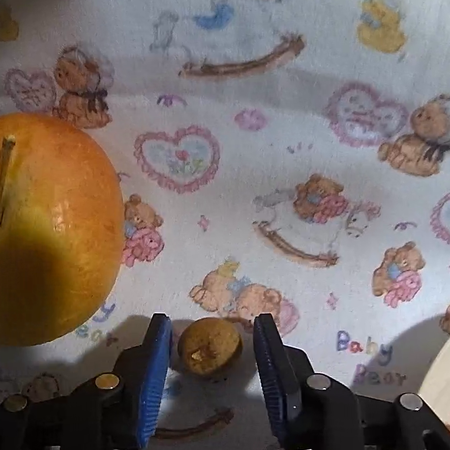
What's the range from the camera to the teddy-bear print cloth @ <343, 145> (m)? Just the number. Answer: 0.101
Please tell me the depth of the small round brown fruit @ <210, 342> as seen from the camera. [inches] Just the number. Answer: 4.2
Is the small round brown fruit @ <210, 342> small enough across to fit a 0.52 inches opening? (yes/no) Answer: no
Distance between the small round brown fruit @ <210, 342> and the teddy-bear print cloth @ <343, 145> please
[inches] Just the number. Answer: 3.3
